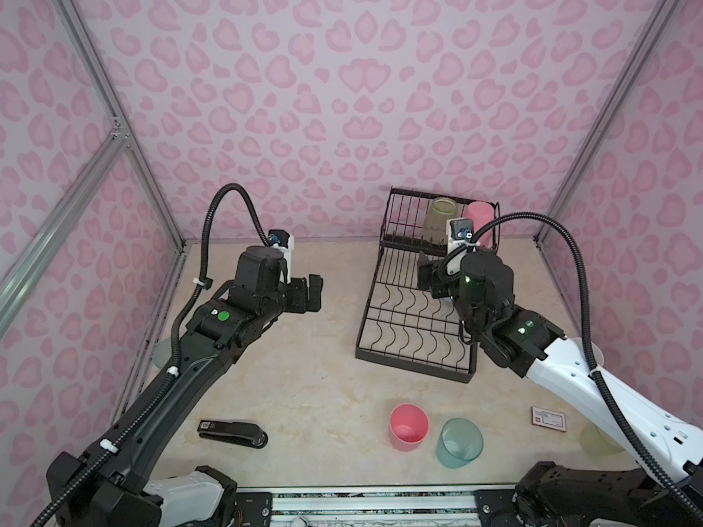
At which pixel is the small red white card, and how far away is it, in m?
(538, 416), 0.859 m
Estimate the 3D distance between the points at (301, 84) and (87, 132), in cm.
49.1
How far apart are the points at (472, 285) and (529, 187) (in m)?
0.748
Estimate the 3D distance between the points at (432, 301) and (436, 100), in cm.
52.0
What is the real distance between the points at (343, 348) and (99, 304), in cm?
59.3
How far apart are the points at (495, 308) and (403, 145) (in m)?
0.626
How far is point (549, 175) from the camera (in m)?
1.084
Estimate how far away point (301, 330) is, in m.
1.023
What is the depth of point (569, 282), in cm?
114.9
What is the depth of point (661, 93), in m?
0.814
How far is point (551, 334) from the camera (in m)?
0.515
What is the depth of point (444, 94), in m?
0.921
